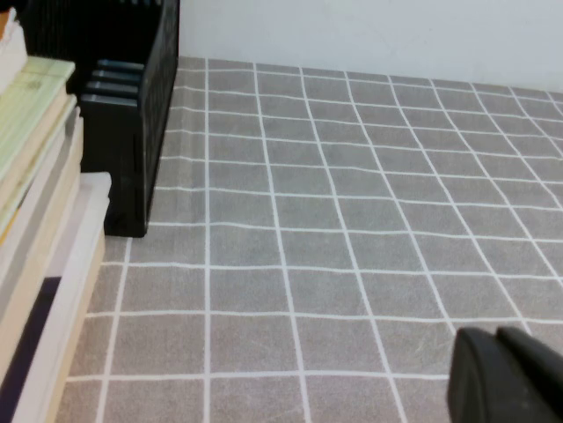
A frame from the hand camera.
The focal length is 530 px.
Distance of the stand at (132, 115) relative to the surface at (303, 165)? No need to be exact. roughly 0.18 meters
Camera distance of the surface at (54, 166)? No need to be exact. roughly 0.24 meters
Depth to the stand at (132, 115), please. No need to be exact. roughly 0.28 meters
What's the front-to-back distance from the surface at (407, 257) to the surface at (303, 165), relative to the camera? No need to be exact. roughly 0.06 meters
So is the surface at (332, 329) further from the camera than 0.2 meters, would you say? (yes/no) yes
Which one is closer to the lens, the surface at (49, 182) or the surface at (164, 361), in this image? the surface at (49, 182)
